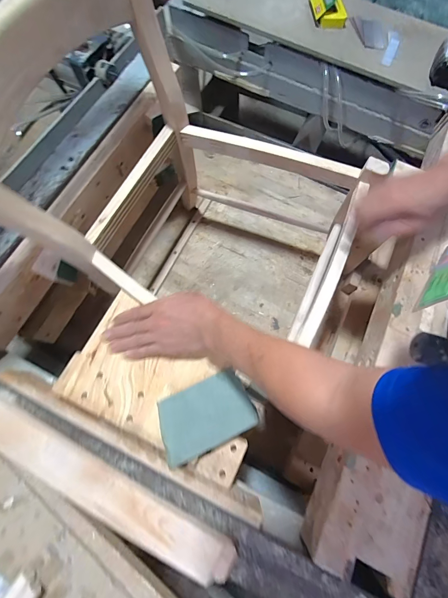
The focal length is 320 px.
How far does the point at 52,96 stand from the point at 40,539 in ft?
3.046

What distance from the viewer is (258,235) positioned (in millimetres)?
1024

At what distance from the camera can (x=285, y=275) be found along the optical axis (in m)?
0.986

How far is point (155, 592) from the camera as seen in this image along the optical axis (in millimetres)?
509

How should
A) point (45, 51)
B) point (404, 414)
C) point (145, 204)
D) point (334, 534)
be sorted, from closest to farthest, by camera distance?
point (404, 414), point (45, 51), point (334, 534), point (145, 204)

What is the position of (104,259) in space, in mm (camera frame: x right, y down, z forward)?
(-210, -76, 588)

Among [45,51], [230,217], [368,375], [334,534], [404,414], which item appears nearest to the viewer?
[404,414]

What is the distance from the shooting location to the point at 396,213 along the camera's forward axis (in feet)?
1.484

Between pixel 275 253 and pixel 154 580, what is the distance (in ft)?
2.537

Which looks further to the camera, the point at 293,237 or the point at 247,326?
the point at 293,237

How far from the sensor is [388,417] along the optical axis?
0.773ft

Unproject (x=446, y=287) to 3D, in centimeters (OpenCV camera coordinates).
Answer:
(18.3, -1.0, 24.9)

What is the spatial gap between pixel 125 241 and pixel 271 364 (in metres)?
0.731

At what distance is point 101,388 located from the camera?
54.2cm

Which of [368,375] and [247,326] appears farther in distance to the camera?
[247,326]

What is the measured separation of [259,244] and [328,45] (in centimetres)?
55.7

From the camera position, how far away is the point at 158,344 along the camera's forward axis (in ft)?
1.727

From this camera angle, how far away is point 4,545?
0.522m

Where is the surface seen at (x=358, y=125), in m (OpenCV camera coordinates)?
(0.364, -0.470, 0.791)

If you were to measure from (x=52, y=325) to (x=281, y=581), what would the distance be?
68.1cm

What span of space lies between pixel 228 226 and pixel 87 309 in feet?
1.573

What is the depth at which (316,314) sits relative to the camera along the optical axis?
0.548 m

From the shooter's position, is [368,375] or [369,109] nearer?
[368,375]
